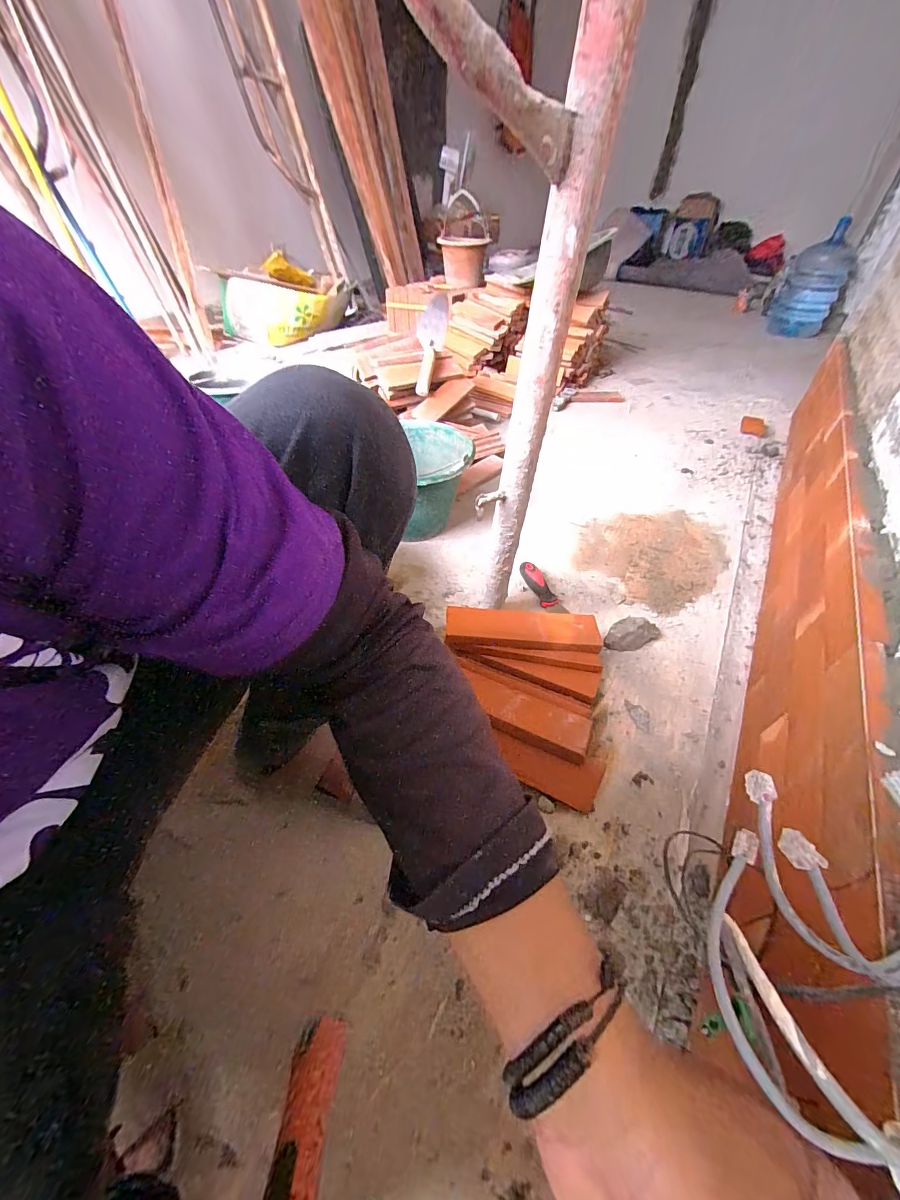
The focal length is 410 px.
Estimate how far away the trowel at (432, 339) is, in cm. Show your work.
Opposite edges: (439, 293), (420, 397)
Real size ~ 28.4 cm
Size in pixels = sqrt((439 - 420)**2 + (397 - 293)**2) = 106 px
Depth = focal length * real size / size in pixels = 410 * 28.4 / 106 = 109.8 cm
